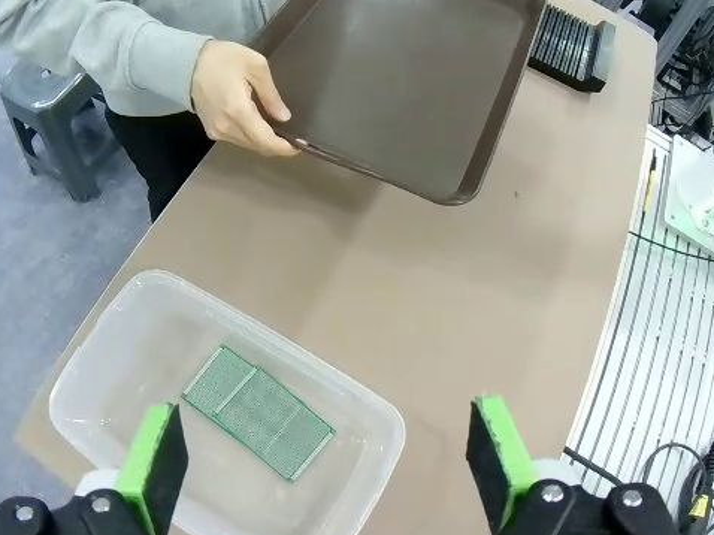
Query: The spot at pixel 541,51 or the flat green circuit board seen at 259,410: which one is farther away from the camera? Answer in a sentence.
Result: The more distant is the spot at pixel 541,51.
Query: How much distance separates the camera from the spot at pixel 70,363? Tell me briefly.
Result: 489 mm, roughly.
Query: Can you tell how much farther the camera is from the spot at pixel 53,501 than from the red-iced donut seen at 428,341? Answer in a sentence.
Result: This image doesn't seem to have a red-iced donut in it.
